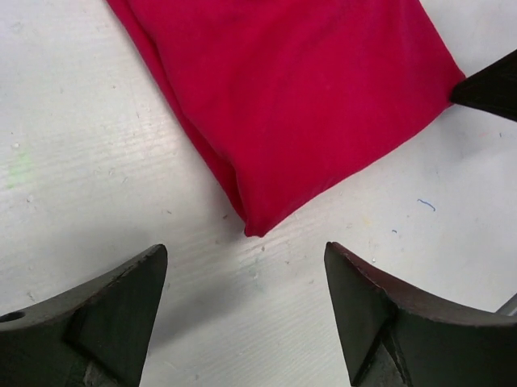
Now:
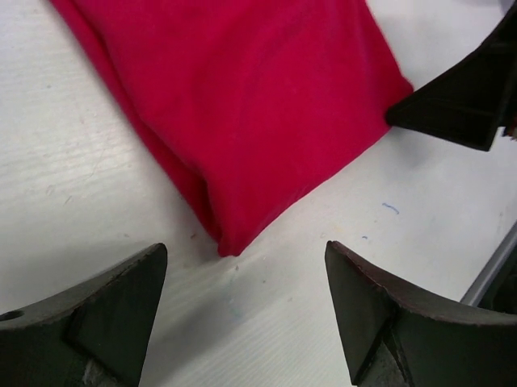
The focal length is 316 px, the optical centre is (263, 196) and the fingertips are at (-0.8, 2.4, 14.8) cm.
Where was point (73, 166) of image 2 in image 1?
[130, 152]
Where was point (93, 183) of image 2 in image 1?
[144, 167]
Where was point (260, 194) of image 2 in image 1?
[287, 184]
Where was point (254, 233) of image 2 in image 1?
[277, 219]
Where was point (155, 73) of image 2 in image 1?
[198, 75]
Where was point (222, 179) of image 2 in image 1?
[252, 169]
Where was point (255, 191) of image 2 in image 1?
[283, 181]
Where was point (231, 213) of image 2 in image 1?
[258, 199]
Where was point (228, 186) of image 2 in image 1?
[257, 175]
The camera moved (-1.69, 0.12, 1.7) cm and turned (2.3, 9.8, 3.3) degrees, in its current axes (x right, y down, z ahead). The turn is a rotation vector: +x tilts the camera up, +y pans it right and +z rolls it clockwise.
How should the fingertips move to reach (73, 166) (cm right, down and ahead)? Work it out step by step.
In image 1: (130, 152)
Lens distortion: small
Corrected for the turn = (130, 152) rotated by (-2.3, -9.8, -3.3) degrees = (59, 171)
Parallax in x = 59 - 73 = -14 px
Pixels from centre = 59 - 263 = -204 px
Depth = (focal length * move right - pixels from centre * move ahead) / parallax = (316 * (-1.69) - (-204) * 1.7) / (-14) = (-534.04 - (-346.8)) / (-14) = -187.24 / (-14) = 13.4 cm
Right of the camera = (x - centre x) * depth / focal length = (73 - 263) * 13.4 / 316 = -8.1 cm
Down from the camera = (y - centre y) * depth / focal length = (166 - 196) * 13.4 / 316 = -1.3 cm
Offset = (right, down, depth) - fingertips = (-8.1, -1.3, 13.4) - (-0.8, 2.4, 14.8) = (-7.3, -3.7, -1.4) cm
If I closed now, would that point be between the fingertips? no
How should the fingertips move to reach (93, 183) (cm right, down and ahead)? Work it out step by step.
In image 1: (144, 167)
Lens distortion: small
Corrected for the turn = (144, 167) rotated by (-2.3, -9.8, -3.3) degrees = (76, 187)
Parallax in x = 76 - 93 = -17 px
Pixels from centre = 76 - 263 = -187 px
Depth = (focal length * move right - pixels from centre * move ahead) / parallax = (316 * (-1.69) - (-187) * 1.7) / (-17) = (-534.04 - (-317.9)) / (-17) = -216.14 / (-17) = 12.7 cm
Right of the camera = (x - centre x) * depth / focal length = (93 - 263) * 12.7 / 316 = -6.8 cm
Down from the camera = (y - centre y) * depth / focal length = (183 - 196) * 12.7 / 316 = -0.5 cm
Offset = (right, down, depth) - fingertips = (-6.8, -0.5, 12.7) - (-0.8, 2.4, 14.8) = (-6.0, -2.9, -2.1) cm
If I closed now, would that point be between the fingertips? no
